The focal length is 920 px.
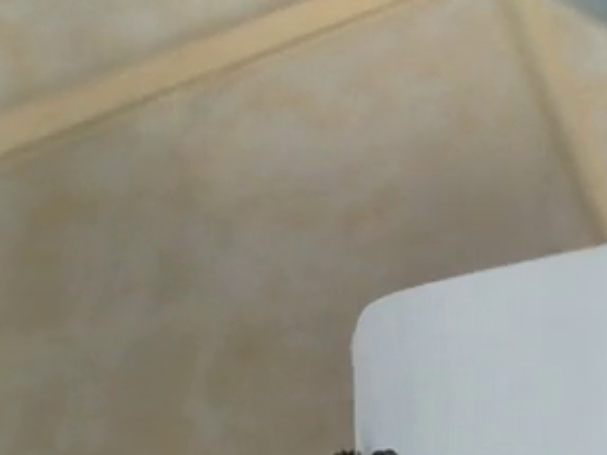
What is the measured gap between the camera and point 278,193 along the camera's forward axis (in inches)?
18.07

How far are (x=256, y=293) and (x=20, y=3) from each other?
6.40 inches

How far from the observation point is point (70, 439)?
39.7 centimetres

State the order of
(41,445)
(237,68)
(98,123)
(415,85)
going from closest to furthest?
(41,445) < (98,123) < (237,68) < (415,85)

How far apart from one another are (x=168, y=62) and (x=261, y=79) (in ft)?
0.156

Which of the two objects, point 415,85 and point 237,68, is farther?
point 415,85

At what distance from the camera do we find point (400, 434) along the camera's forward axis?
0.201 meters

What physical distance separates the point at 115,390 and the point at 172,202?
9.0 centimetres

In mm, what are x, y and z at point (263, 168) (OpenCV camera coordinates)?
(-18, -28, 457)

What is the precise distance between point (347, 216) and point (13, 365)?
17.9 centimetres

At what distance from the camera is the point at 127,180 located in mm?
425

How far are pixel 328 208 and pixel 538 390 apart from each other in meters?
0.259

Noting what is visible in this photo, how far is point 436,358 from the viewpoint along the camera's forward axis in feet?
0.678

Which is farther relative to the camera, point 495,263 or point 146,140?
point 495,263

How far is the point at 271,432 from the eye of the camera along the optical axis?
1.442 ft

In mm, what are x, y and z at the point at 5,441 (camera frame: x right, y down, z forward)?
(-123, 89, 384)

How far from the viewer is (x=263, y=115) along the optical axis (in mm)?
460

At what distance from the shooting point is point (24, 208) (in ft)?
1.319

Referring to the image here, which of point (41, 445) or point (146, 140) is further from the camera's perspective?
point (146, 140)

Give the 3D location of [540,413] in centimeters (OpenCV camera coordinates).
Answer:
(5.9, 4.6, 22.1)

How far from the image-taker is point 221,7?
459 millimetres

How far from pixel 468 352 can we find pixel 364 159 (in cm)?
28.2

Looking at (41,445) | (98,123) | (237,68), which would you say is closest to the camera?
(41,445)
